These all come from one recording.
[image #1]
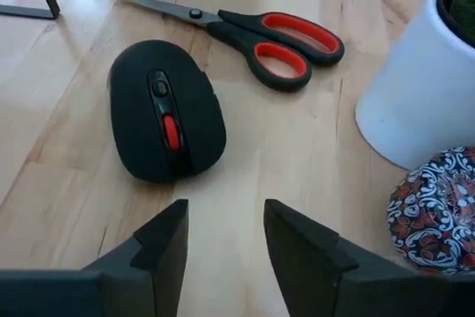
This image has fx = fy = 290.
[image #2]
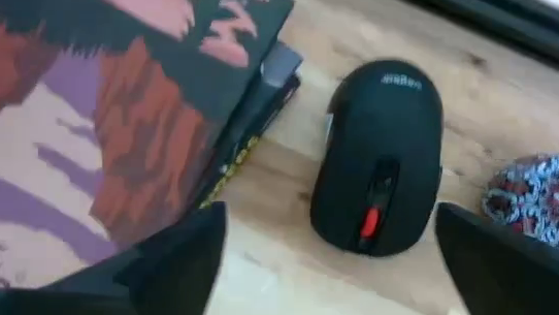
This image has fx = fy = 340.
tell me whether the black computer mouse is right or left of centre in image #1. left
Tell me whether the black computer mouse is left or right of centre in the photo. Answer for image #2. right
